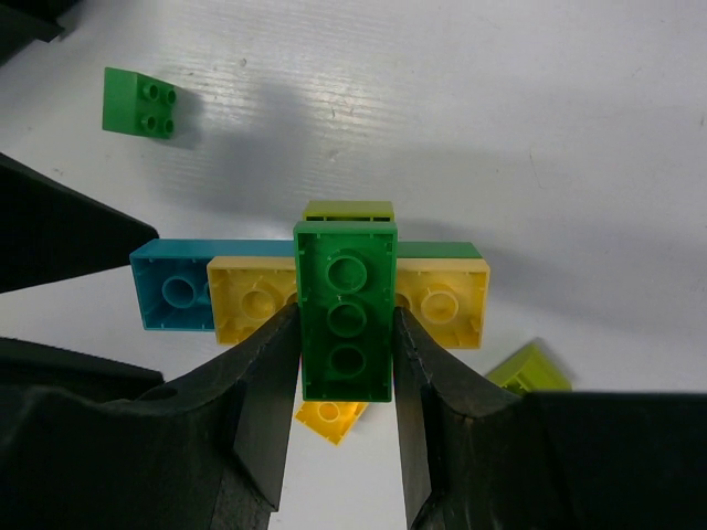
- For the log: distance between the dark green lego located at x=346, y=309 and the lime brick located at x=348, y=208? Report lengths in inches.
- Close to 1.5 inches.
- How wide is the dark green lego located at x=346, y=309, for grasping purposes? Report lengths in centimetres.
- Around 3.0 centimetres across.
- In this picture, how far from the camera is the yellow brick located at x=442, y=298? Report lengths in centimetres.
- Roughly 15.7 centimetres.
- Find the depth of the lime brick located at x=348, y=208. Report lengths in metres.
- The lime brick located at x=348, y=208 sits about 0.156 metres away.
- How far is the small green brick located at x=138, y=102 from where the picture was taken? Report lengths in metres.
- Around 0.222 metres.
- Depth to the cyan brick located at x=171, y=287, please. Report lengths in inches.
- It's about 6.4 inches away.
